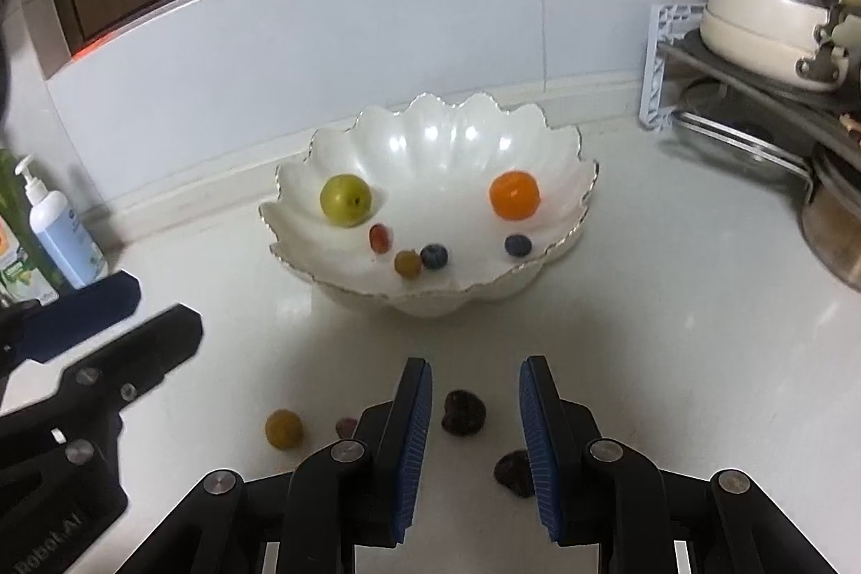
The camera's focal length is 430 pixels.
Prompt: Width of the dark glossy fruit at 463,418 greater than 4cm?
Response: Nope.

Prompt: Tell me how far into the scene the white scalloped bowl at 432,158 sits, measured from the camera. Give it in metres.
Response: 0.454m.

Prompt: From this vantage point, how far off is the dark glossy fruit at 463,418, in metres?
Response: 0.246m.

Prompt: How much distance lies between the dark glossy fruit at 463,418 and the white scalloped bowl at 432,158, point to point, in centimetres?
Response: 29.1cm.

